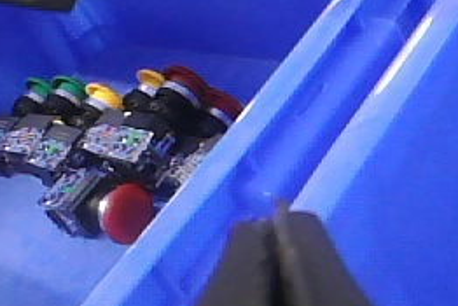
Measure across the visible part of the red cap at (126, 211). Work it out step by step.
Actual size ~ 3.7 cm
Endpoints: (105, 233), (147, 191)
Size in the image = sqrt((147 - 105)**2 + (233 - 191)**2) = 59 px
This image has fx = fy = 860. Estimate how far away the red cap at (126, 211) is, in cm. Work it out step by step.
Distance from the camera = focal length * actual size / size in the image = 860 * 3.7 / 59 = 53.9 cm
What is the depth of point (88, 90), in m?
0.66
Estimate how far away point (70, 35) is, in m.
0.75
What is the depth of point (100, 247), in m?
0.57
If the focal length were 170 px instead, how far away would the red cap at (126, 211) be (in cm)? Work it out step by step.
Distance from the camera = focal length * actual size / size in the image = 170 * 3.7 / 59 = 10.7 cm
